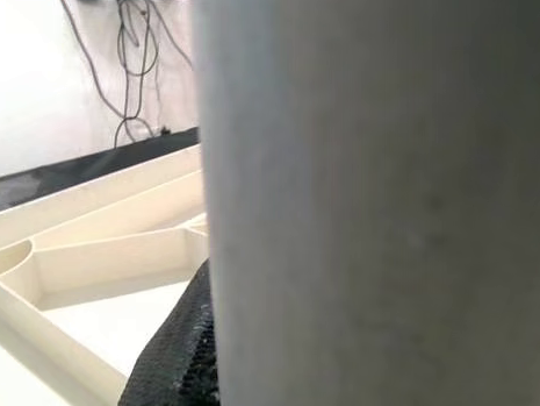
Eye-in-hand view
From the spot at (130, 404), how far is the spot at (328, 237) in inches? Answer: 1.5 inches.
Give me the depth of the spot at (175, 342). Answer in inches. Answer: 2.7 inches.
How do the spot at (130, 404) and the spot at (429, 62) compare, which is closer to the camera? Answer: The spot at (429, 62).
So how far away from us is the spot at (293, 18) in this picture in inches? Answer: 1.7 inches.
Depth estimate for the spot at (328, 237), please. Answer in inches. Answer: 1.9 inches.
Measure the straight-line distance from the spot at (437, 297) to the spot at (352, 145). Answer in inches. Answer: 0.7 inches.
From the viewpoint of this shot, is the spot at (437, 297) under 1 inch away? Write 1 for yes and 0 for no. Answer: 0
